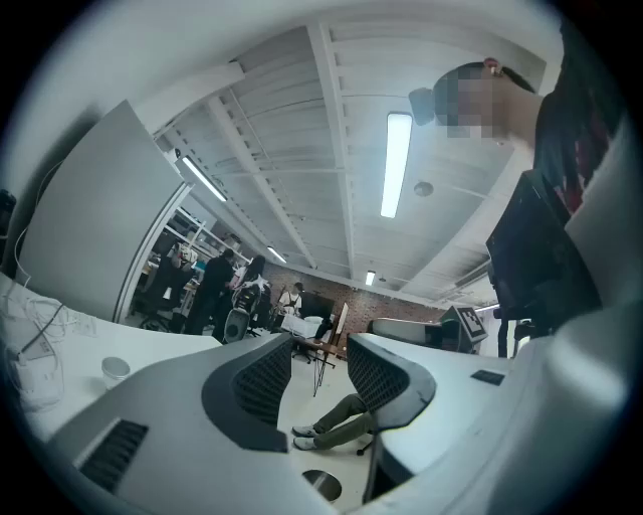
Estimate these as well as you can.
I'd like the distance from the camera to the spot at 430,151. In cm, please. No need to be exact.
118 cm

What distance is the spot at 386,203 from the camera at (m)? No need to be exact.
1.58 m

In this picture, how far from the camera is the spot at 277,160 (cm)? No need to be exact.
199 cm

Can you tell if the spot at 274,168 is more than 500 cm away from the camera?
no

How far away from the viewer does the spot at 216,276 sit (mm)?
1997 mm

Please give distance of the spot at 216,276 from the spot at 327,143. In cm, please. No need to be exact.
234 cm

